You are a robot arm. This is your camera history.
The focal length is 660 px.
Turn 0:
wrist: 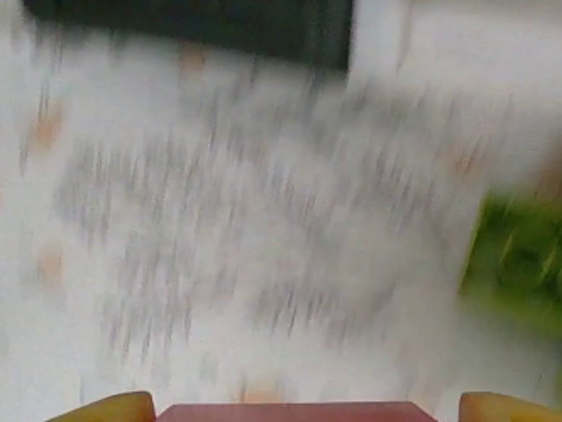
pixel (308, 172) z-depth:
226 millimeters
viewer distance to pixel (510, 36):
180 millimeters
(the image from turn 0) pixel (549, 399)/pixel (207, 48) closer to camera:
pixel (549, 399)
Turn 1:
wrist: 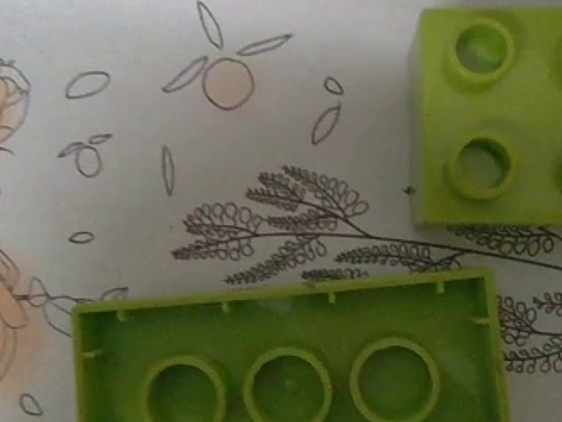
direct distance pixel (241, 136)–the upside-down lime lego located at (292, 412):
47 millimeters
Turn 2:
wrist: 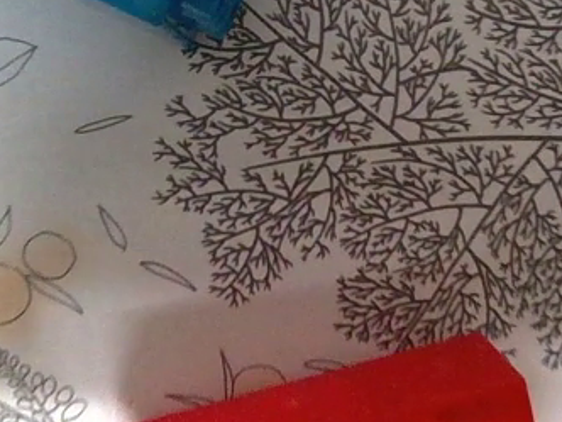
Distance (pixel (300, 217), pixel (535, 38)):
49 millimeters
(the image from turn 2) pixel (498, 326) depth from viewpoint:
113 millimeters
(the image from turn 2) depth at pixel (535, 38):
106 millimeters
